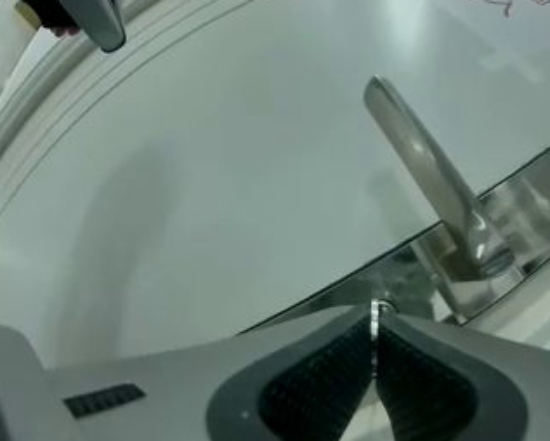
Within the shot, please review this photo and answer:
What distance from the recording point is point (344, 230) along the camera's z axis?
0.194 metres

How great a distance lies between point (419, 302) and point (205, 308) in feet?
0.548

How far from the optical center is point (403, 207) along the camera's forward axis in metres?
0.178

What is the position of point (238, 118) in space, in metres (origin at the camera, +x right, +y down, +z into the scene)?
(-0.042, -0.103, 0.273)

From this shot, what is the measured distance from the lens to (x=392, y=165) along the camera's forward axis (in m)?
0.190

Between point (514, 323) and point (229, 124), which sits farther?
point (229, 124)

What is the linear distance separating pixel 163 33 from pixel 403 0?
0.417 m

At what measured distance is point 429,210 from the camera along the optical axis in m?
0.168

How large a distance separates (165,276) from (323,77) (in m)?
0.244

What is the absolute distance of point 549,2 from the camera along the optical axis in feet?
0.476

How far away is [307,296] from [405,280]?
0.233 feet

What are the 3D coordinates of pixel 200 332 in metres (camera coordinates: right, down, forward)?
(-0.064, 0.091, 0.225)

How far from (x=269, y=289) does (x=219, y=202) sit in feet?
0.300

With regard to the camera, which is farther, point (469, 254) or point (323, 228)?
point (323, 228)

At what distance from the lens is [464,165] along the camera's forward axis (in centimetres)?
16.3

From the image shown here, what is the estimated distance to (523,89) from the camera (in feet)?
0.489

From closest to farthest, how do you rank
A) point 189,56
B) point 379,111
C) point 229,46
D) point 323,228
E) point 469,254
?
point 469,254 → point 379,111 → point 323,228 → point 229,46 → point 189,56

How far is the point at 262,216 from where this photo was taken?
0.227 metres

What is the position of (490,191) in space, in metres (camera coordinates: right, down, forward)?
(0.155, -0.018, 0.147)

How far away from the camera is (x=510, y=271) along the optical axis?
0.415ft

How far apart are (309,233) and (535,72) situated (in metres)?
0.278

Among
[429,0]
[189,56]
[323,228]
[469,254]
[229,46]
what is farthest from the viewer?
[189,56]

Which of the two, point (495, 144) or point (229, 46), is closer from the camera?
point (495, 144)
